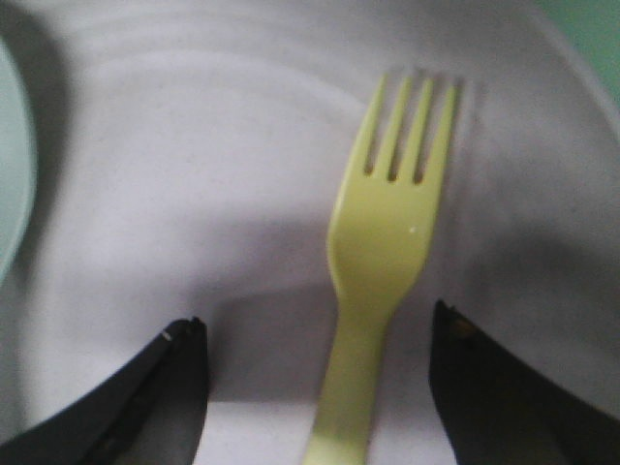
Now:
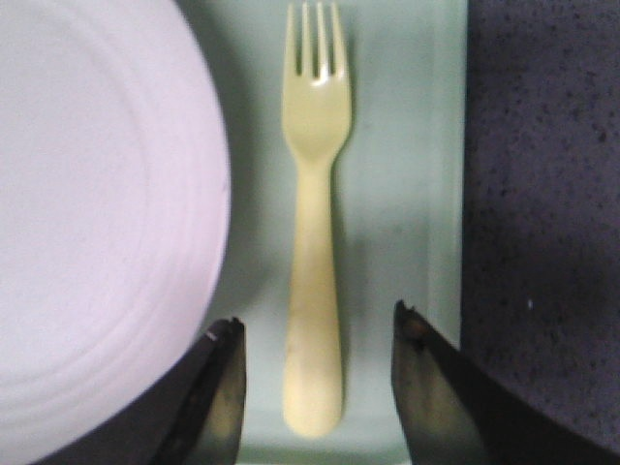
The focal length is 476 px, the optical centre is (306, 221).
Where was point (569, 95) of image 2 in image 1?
out of view
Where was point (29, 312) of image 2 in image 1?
out of view
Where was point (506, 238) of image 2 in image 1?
out of view
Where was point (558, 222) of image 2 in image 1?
out of view
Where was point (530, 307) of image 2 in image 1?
out of view
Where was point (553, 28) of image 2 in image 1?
out of view
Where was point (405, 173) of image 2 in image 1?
out of view
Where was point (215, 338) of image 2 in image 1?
on the gripper
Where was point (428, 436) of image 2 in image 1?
on the gripper
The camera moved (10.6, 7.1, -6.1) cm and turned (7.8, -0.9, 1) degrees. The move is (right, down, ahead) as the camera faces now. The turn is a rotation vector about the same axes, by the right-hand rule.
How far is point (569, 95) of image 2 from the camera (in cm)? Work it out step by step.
Match in image 1: out of view, so can't triangulate
Depth ≈ 17.3 cm
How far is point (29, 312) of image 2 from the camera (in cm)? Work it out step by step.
Match in image 1: out of view, so can't triangulate
Depth ≈ 19.0 cm
